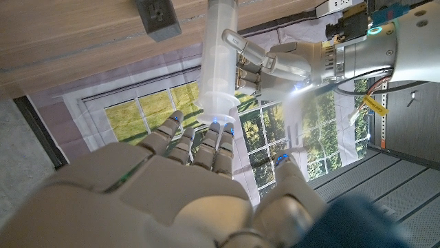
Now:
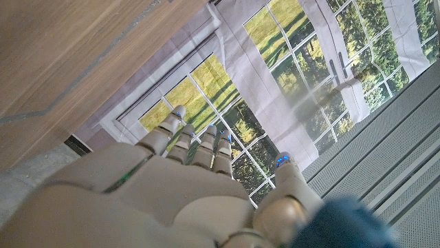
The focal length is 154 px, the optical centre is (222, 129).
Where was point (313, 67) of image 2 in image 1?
[273, 125]
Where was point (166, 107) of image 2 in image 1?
[136, 108]
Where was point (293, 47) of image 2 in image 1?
[262, 104]
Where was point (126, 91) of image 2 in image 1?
[103, 79]
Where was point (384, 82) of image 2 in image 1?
[324, 159]
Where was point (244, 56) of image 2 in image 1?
hidden
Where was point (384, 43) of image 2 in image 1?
[330, 130]
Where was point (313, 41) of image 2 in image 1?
[278, 106]
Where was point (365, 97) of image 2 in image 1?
[308, 166]
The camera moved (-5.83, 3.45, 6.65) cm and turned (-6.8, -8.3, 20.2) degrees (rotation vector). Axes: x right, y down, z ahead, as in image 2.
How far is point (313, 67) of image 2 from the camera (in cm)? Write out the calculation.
Match in image 1: (273, 125)
Lens distortion: small, but non-square pixels can throw off triangulation
Depth by eye ~ 67.2 cm
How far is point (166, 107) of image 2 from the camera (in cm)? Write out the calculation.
Match in image 1: (136, 108)
Lens distortion: small
Without the rotation = (136, 108) rotated by (6.8, 8.3, -20.2) degrees = (157, 117)
Shift in y = 117 - 107 = 10 px
Pixels from centre = 117 - 129 = -12 px
Depth = (focal length * move down - pixels from centre * move ahead) / shift = (154 * 3.45 - (-12) * 6.65) / 10 = (531.3 - (-79.8)) / 10 = 611.1 / 10 = 61.1 cm
